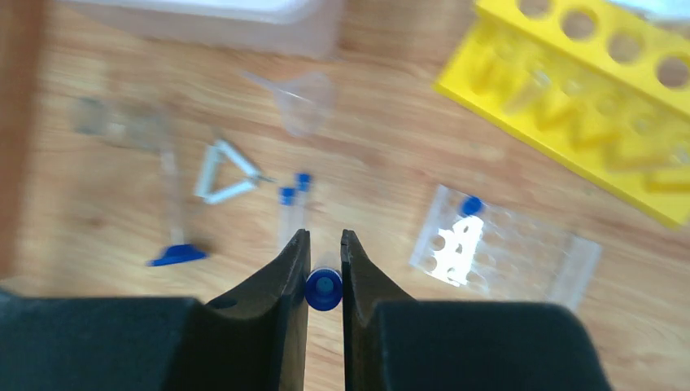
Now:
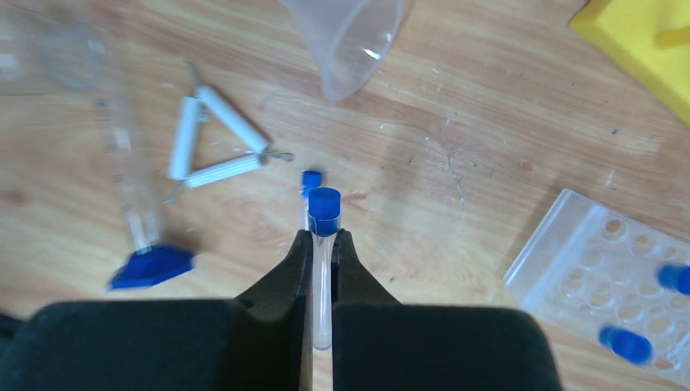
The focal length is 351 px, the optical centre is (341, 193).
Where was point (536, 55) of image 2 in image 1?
[416, 106]
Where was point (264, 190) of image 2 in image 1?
[256, 204]
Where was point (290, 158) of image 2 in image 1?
[273, 181]
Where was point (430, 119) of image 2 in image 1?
[358, 149]
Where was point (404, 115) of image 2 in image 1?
[342, 148]
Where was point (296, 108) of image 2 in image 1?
[276, 149]
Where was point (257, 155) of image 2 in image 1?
[253, 181]
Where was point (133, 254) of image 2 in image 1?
[167, 249]
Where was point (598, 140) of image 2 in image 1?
[465, 153]
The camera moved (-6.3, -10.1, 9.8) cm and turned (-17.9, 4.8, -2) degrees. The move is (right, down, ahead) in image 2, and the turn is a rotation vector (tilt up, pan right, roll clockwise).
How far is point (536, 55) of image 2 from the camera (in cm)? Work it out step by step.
In image 1: (416, 106)
Lens distortion: small
Without the rotation = (416, 106) rotated by (17.9, -4.8, 2) degrees = (399, -20)
Disparity in x = 399 - 536 = -137 px
Pixels from centre = 399 - 341 = 58 px
Depth = (focal length * move right - pixels from centre * move ahead) / disparity = (351 * (-6.3) - 58 * 9.8) / (-137) = (-2211.3 - 568.4) / (-137) = -2779.7 / (-137) = 20.3 cm
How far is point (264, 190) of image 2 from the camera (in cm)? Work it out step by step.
In image 1: (256, 204)
Lens distortion: small
Without the rotation = (256, 204) rotated by (17.9, -4.8, 2) degrees = (221, 87)
Disparity in y = 87 - 190 = -103 px
Pixels from centre = 87 - 193 = -106 px
Depth = (focal length * move down - pixels from centre * move ahead) / disparity = (351 * (-10.1) - (-106) * 9.8) / (-103) = (-3545.1 - (-1038.8)) / (-103) = -2506.3 / (-103) = 24.3 cm
